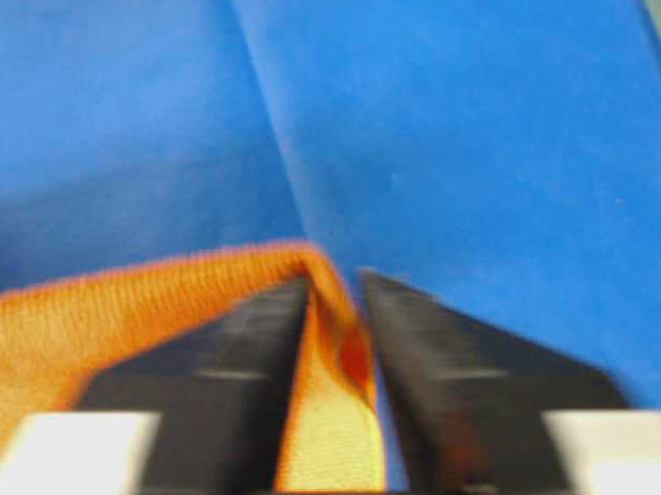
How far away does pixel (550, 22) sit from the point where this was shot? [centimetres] 30.1 cm from the camera.
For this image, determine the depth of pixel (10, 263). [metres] The depth is 0.242 m.
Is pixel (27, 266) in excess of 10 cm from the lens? Yes.
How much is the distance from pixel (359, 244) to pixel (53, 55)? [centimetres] Estimated: 13.7 cm.
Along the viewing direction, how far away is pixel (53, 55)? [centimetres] It's about 26.4 cm away.
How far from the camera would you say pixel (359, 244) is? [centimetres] Depth: 26.2 cm.
